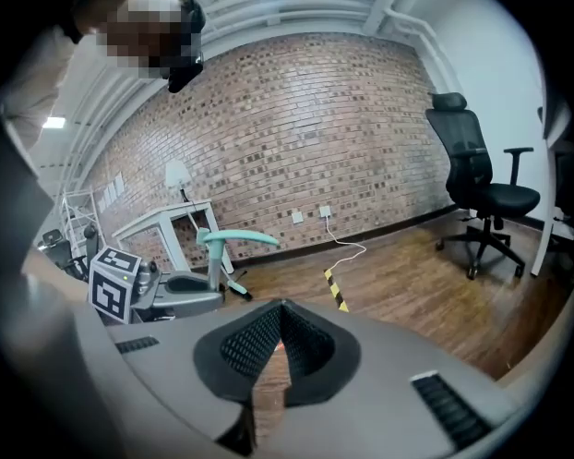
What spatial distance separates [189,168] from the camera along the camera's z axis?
1.117 meters

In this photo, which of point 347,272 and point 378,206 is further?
point 378,206

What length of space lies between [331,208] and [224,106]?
135.5 cm

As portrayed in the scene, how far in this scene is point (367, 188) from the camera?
113.2cm

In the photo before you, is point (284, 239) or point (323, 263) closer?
point (323, 263)

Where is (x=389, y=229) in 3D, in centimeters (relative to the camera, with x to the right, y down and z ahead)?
(101.7, 0.3, 120.8)

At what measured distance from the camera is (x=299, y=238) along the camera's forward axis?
126.8 centimetres

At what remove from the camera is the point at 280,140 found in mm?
1052

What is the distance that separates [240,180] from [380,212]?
132.1 cm

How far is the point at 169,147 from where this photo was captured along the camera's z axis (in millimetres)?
1049

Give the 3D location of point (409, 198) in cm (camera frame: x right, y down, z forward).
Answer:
(122.9, -31.0, 113.0)

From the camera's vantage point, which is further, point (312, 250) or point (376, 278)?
point (312, 250)

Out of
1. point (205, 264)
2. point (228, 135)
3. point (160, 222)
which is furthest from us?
point (205, 264)

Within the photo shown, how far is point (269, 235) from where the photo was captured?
1.268 meters

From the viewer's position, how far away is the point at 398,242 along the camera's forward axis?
3.365ft

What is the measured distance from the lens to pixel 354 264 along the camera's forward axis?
0.957m

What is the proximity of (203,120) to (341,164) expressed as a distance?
1.342 metres

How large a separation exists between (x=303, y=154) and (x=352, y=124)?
0.542m

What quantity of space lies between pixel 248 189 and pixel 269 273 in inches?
29.40

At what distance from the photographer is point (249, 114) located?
986 mm

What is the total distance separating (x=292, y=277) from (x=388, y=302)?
647 mm

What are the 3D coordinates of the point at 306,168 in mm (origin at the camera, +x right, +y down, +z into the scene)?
(167, -510, 1110)

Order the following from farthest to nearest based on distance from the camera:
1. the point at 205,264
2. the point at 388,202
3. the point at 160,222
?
the point at 205,264
the point at 388,202
the point at 160,222
